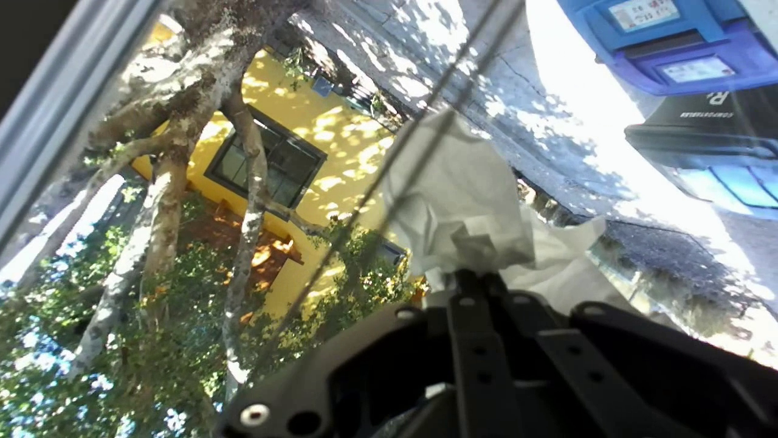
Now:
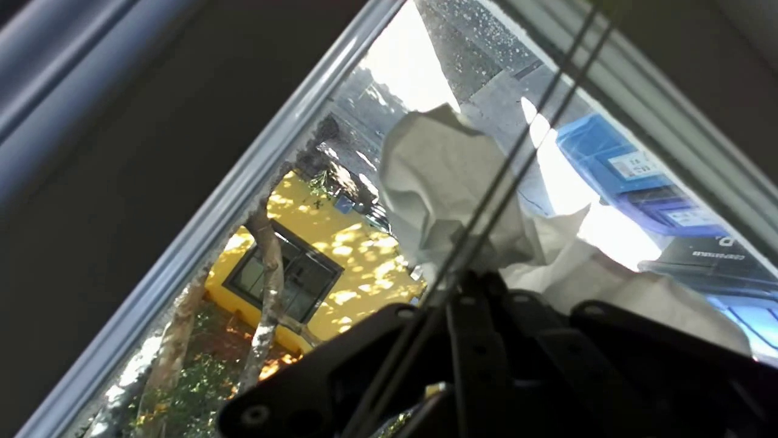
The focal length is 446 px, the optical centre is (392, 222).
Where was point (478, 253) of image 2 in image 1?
moved
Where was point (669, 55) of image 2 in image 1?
out of view
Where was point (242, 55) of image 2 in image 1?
out of view
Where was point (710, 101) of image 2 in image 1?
out of view
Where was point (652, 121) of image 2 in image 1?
out of view
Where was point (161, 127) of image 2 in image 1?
out of view
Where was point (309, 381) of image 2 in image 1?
on the gripper
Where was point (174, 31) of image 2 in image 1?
out of view
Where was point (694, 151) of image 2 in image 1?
out of view
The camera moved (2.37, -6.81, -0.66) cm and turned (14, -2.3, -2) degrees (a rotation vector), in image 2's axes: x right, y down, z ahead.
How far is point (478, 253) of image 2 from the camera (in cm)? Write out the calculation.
Match in image 1: it moved, so can't triangulate
Depth ≈ 14.6 cm
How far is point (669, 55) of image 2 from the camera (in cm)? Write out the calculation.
Match in image 1: out of view, so can't triangulate
Depth ≈ 18.8 cm
